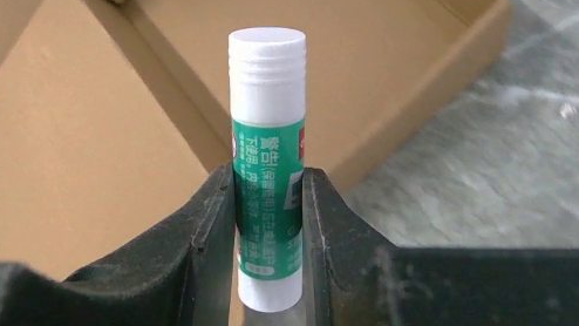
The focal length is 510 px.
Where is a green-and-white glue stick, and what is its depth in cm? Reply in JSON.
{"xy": [267, 49], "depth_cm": 12.1}
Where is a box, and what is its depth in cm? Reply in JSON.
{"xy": [67, 73], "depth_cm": 36.2}
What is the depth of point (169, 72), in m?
0.394
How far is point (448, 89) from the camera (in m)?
0.300
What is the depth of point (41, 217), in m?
0.353
